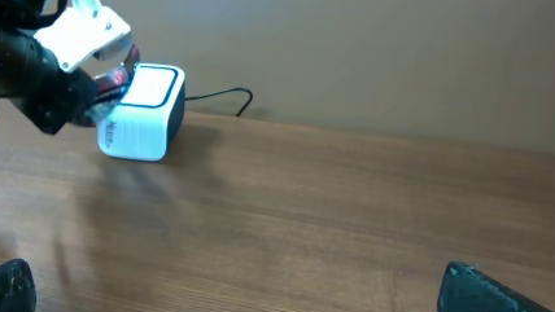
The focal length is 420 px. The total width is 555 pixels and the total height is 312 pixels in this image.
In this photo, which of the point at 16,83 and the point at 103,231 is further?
the point at 103,231

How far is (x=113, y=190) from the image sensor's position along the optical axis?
17.74 inches

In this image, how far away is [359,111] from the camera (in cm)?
63.9

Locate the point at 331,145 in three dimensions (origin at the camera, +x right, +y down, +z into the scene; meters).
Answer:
(0.073, -0.015, 0.592)

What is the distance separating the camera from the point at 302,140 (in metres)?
0.597

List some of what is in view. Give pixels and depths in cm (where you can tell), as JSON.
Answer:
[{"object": "black cable", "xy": [230, 89]}, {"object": "scanner", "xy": [141, 111], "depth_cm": 49.2}]

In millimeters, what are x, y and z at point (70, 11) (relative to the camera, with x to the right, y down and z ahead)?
(-190, -133, 361)

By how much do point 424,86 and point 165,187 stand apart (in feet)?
1.269

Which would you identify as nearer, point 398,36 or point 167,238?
point 167,238

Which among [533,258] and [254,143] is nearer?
[533,258]

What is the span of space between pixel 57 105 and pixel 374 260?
1.049 ft

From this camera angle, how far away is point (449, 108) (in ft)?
2.038

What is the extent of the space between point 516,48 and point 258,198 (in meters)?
0.399

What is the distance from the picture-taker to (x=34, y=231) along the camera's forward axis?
38.1 centimetres

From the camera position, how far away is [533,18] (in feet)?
1.817

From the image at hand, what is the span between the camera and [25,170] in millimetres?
468

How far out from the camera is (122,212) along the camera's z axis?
41.8 cm

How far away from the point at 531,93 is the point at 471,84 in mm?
78
